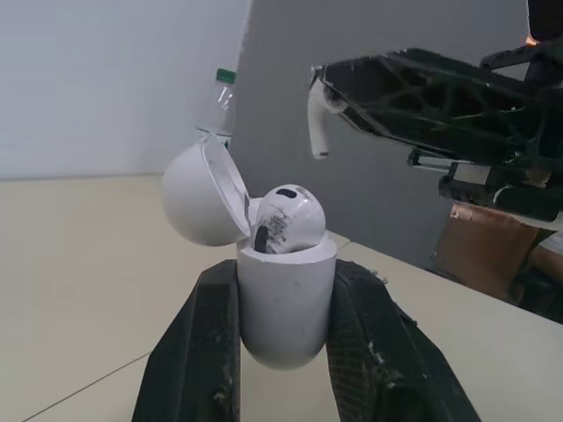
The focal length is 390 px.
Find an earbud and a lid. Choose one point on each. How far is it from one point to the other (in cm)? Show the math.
Earbud: pixel (291, 219), depth ≈ 7.5 cm
Lid: pixel (205, 197), depth ≈ 7.4 cm
Offset in the image plane ≈ 1.7 cm
Depth offset = 7.5 - 7.4 = 0.1 cm
Straight-line distance = √(offset in the image plane² + depth offset²) = √(1.7² + 0.1²) = 1.7 cm
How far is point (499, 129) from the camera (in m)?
0.11
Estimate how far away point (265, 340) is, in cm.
8.0
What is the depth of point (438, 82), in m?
0.10
